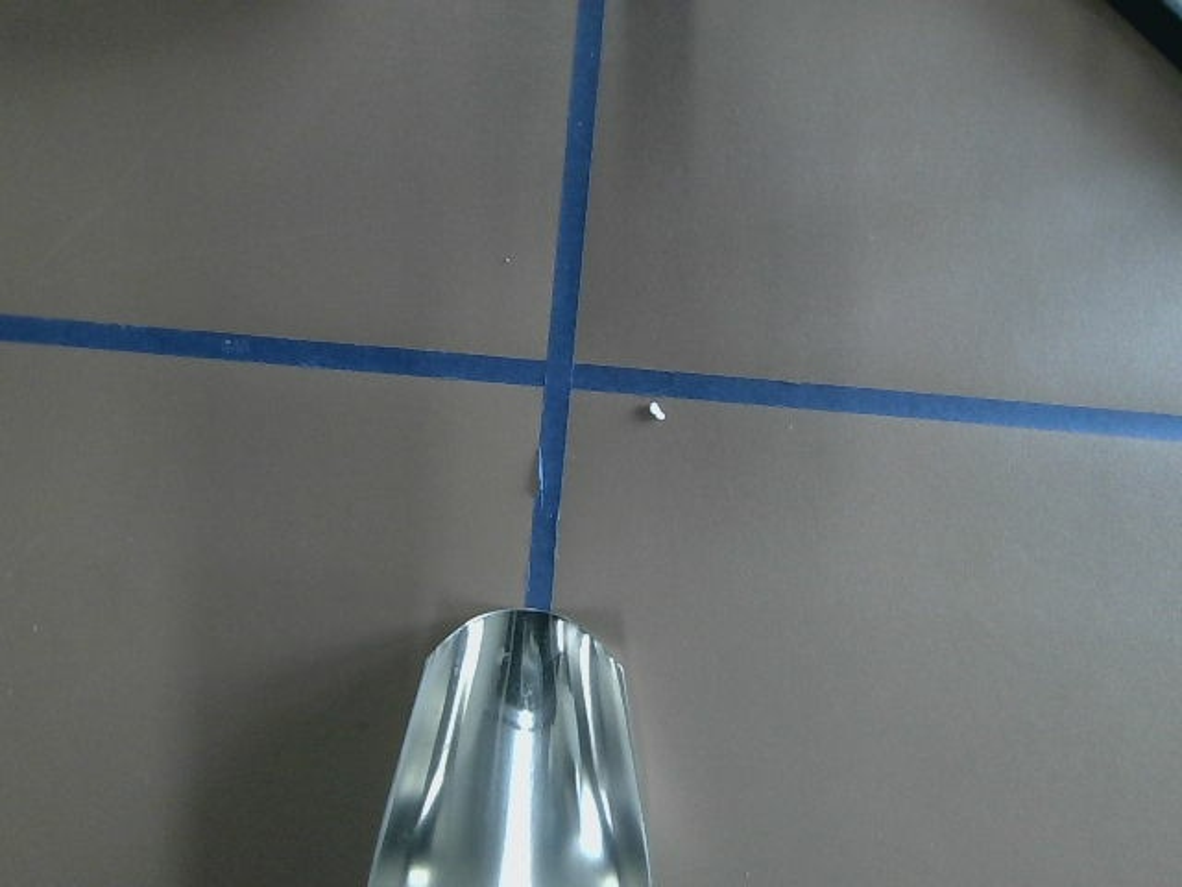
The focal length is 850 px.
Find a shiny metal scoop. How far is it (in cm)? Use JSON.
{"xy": [514, 793], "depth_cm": 29.8}
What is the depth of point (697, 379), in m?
0.32
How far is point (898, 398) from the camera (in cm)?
32.7
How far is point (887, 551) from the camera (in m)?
0.33
